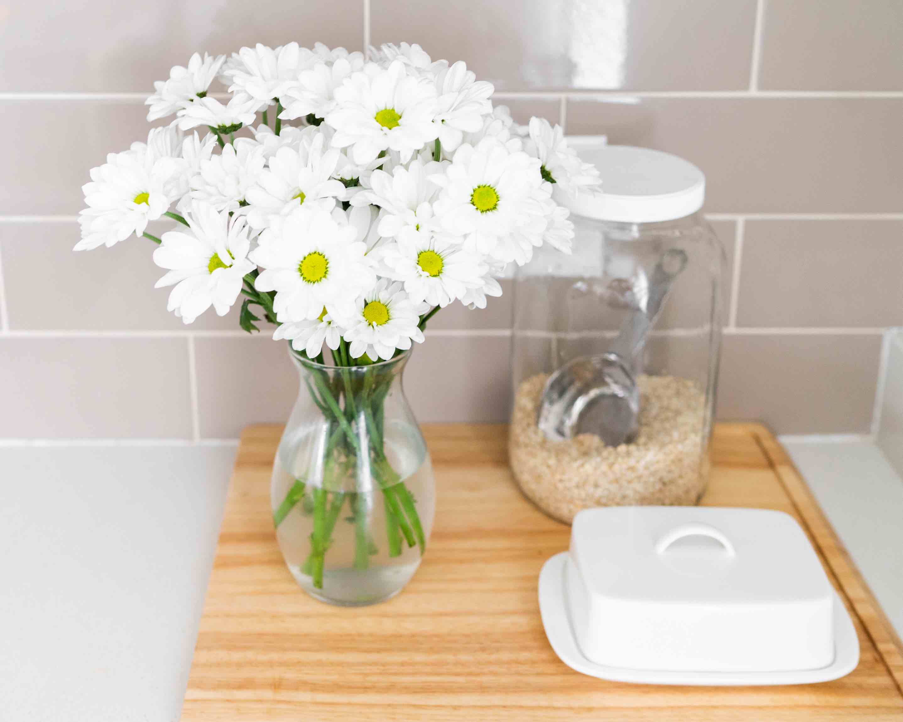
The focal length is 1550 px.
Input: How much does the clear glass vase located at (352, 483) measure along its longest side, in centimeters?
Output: Around 14.8 centimeters
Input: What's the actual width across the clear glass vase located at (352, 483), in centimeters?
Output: Around 10.1 centimeters
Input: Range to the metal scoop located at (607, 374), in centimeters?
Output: Around 109.7 centimeters
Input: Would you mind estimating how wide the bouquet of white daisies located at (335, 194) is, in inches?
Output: Around 10.7 inches
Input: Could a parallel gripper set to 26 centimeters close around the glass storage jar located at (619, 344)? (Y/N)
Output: Y
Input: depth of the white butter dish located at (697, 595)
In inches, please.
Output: Around 36.3 inches
